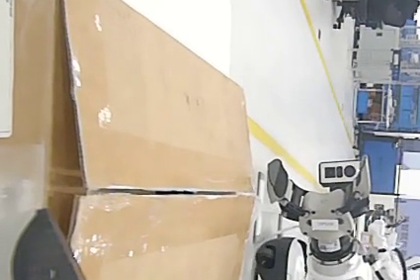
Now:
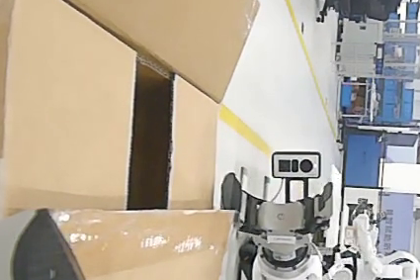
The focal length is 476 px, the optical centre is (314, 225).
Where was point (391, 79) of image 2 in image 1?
[408, 85]
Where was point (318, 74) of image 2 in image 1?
[335, 80]
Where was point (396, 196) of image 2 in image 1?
[413, 203]
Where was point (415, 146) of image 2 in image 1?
out of view
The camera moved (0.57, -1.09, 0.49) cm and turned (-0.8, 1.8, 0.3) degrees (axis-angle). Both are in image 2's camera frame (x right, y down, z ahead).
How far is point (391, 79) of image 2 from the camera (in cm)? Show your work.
Match in image 1: (408, 85)
Lens distortion: small
Without the rotation = (408, 85) rotated by (0.8, -1.8, -0.3) degrees = (392, 78)
Parallax in x = 392 - 391 = 1 px, too small to triangulate
Estimated depth: about 703.3 cm
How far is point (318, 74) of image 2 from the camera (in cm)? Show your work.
Match in image 1: (335, 80)
Lens distortion: small
Without the rotation = (335, 80) rotated by (0.8, -1.8, -0.3) degrees = (319, 73)
Parallax in x = 319 - 318 = 1 px, too small to triangulate
Estimated depth: about 629.7 cm
